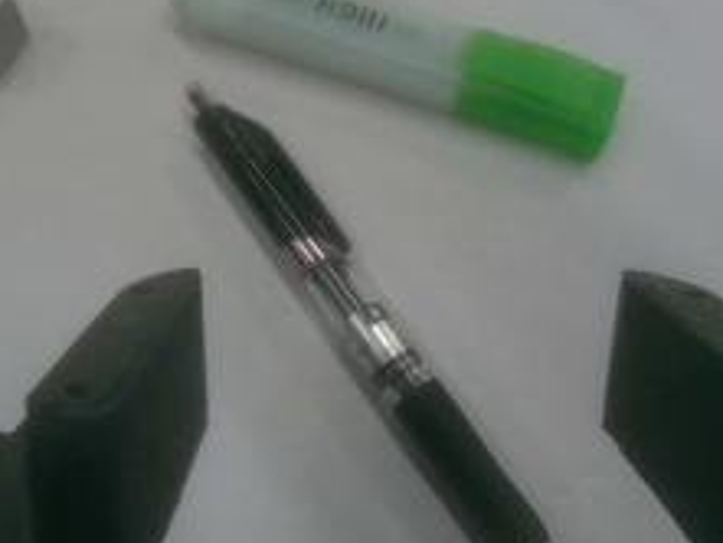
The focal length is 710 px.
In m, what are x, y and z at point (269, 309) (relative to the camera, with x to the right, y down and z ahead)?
(-0.022, 0.009, 0.167)

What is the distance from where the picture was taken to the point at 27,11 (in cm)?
19.9

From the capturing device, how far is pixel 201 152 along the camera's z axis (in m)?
0.18

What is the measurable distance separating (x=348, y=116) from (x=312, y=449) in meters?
0.09

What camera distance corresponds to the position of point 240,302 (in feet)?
0.55

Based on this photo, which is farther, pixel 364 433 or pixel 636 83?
pixel 636 83

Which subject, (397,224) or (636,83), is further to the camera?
(636,83)

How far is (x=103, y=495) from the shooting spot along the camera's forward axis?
0.214 feet

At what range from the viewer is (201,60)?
19.6cm

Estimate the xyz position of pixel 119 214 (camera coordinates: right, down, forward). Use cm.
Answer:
(-6.0, -1.4, 17.5)

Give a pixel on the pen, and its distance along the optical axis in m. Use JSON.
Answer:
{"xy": [371, 345], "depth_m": 0.156}

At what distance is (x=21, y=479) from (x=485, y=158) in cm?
14.9

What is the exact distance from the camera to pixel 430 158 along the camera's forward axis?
186mm

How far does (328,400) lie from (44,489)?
3.82 inches

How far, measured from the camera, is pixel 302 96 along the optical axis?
192 mm

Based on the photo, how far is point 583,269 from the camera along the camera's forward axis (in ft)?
0.58

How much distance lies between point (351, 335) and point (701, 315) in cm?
8.5

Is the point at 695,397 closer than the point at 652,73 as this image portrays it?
Yes
